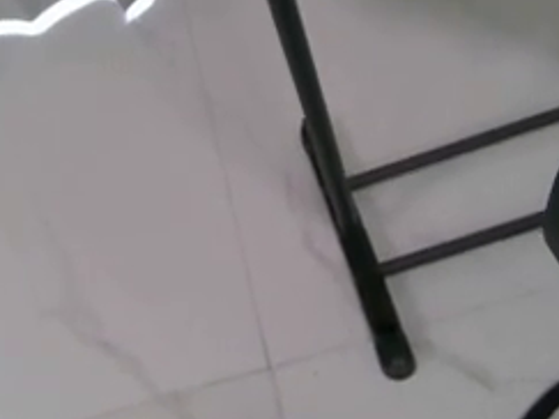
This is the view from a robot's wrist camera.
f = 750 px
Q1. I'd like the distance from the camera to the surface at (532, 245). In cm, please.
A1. about 96.5 cm

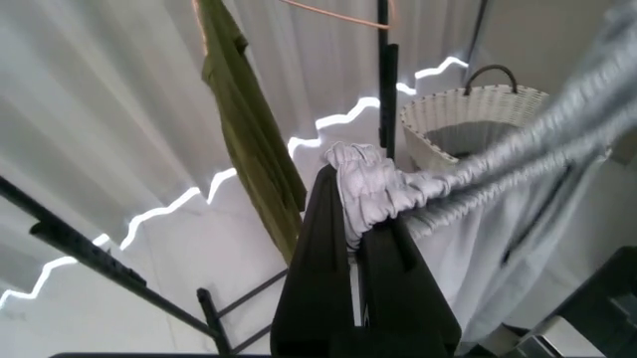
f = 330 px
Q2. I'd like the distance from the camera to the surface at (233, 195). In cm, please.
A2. about 145.9 cm

